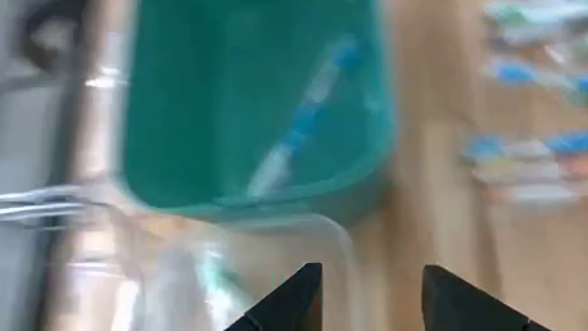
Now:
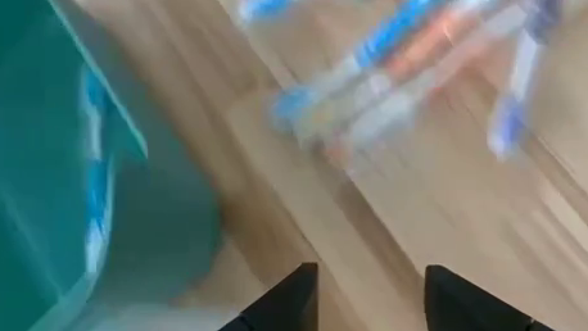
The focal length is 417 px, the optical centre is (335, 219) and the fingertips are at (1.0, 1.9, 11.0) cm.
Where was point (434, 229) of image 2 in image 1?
[535, 287]
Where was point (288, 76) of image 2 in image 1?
[487, 127]
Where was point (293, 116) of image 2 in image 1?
[475, 154]
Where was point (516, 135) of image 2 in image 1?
out of view
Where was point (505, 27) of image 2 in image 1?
out of view
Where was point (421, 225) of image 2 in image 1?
[527, 279]
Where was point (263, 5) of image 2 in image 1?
[502, 73]
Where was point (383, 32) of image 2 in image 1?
[575, 138]
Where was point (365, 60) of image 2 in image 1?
[550, 149]
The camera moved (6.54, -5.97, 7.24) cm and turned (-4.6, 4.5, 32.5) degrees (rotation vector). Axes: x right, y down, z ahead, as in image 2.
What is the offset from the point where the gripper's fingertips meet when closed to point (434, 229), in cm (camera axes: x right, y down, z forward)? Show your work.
Same point in image 1: (535, 287)
Lens distortion: small
Corrected for the turn = (535, 287) rotated by (4.6, -4.5, -32.5) degrees = (494, 148)
Shift in y = 148 - 229 = -81 px
Pixels from centre = 148 - 219 = -71 px
Depth = (focal length · move down - pixels from centre · move ahead) / shift = (417 · (-5.97) - (-71) · 7.24) / (-81) = (-2489.49 - (-514.04)) / (-81) = -1975.45 / (-81) = 24.4 cm
Right of the camera = (x - centre x) · depth / focal length = (434 - 335) · 24.4 / 417 = 5.8 cm
Down from the camera = (y - centre y) · depth / focal length = (229 - 219) · 24.4 / 417 = 0.6 cm
From the fingertips = (right, down, depth) - fingertips = (5.8, 0.6, 24.4) - (1.0, 1.9, 11.0) = (4.8, -1.3, 13.4) cm
Is that point where the fingertips would close? no
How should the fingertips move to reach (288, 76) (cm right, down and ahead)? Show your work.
Same point in image 1: (487, 127)
Lens distortion: small
Corrected for the turn = (487, 127) rotated by (4.6, -4.5, -32.5) degrees = (374, 36)
Shift in x = 374 - 288 = 86 px
Pixels from centre = 374 - 335 = 39 px
Depth = (focal length · move right - pixels from centre · move ahead) / shift = (417 · 6.54 - 39 · 7.24) / 86 = (2727.18 - 282.36) / 86 = 2444.82 / 86 = 28.4 cm
Right of the camera = (x - centre x) · depth / focal length = (288 - 335) · 28.4 / 417 = -3.2 cm
Down from the camera = (y - centre y) · depth / focal length = (76 - 219) · 28.4 / 417 = -9.7 cm
From the fingertips = (right, down, depth) - fingertips = (-3.2, -9.7, 28.4) - (1.0, 1.9, 11.0) = (-4.2, -11.6, 17.4) cm
Is that point where the fingertips would close? no
